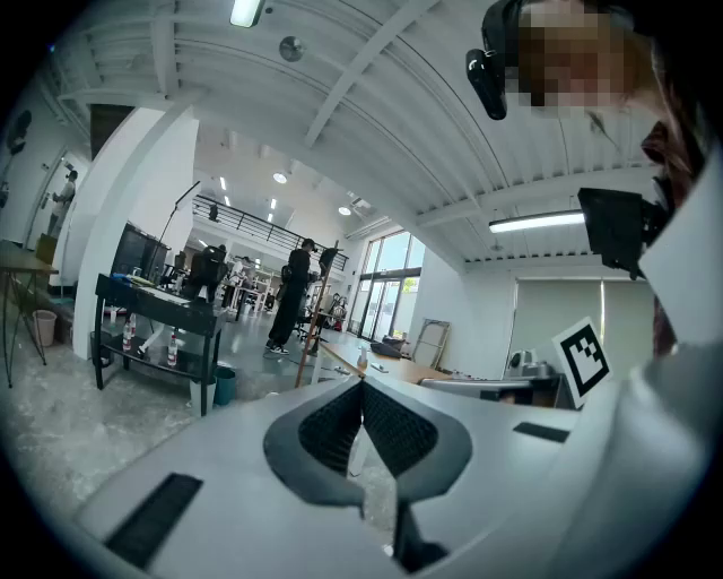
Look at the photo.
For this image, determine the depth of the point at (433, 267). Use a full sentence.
The estimated depth of the point at (433, 267) from the camera is 4.50 m.
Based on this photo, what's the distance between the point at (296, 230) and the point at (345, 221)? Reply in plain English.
Straight-line distance, the point at (296, 230) to the point at (345, 221): 2.25 m.
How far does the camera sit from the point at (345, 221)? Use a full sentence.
The photo places the point at (345, 221) at a depth of 7.54 m.
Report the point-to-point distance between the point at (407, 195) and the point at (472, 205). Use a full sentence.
The distance from the point at (407, 195) to the point at (472, 205) is 0.92 m.
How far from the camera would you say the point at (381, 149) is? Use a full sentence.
The distance between the camera and the point at (381, 149) comes out to 1.60 m.
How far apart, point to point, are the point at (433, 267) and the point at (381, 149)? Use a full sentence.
distance from the point at (433, 267) to the point at (381, 149) is roughly 3.54 m
